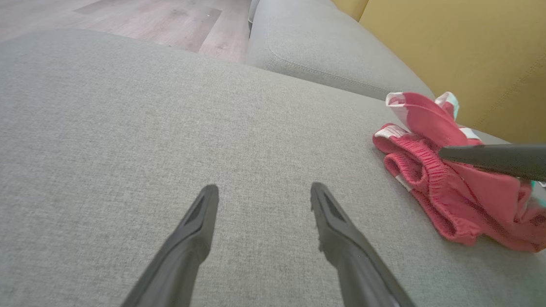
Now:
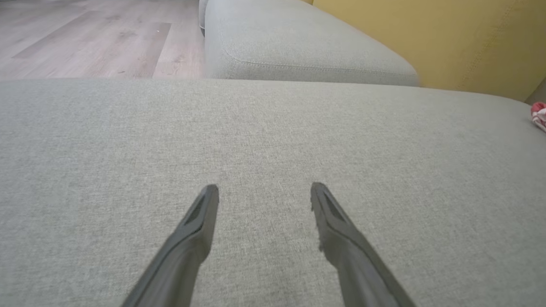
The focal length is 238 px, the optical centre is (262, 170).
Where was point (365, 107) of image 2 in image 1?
[374, 117]
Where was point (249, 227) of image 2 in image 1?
[263, 169]
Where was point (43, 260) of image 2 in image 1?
[126, 152]
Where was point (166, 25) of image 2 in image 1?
[217, 12]
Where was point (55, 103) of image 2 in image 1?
[133, 56]
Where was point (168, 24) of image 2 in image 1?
[219, 11]
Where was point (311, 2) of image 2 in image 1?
[358, 19]
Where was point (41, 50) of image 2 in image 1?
[100, 10]
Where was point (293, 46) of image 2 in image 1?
[330, 55]
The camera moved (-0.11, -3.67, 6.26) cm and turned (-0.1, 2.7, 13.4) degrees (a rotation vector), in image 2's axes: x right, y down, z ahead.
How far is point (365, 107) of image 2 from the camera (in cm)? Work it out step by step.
Same point in image 1: (374, 117)
Lens distortion: small
Corrected for the turn = (374, 117) rotated by (0.1, -2.7, -13.4) degrees = (346, 95)
Shift in x = 346 - 365 = -19 px
Pixels from centre = 346 - 262 = 84 px
Depth = (focal length * move right - pixels from centre * move ahead) / shift = (238 * (-0.11) - 84 * 6.26) / (-19) = (-26.18 - 525.84) / (-19) = -552.02 / (-19) = 29.1 cm
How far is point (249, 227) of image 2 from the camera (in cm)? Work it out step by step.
Same point in image 1: (263, 169)
Lens distortion: small
Corrected for the turn = (263, 169) rotated by (0.1, -2.7, -13.4) degrees = (252, 170)
Shift in y = 170 - 227 = -57 px
Pixels from centre = 170 - 170 = 0 px
Depth = (focal length * move down - pixels from centre * move ahead) / shift = (238 * (-3.67) - 0 * 6.26) / (-57) = (-873.46 - 0) / (-57) = -873.46 / (-57) = 15.3 cm
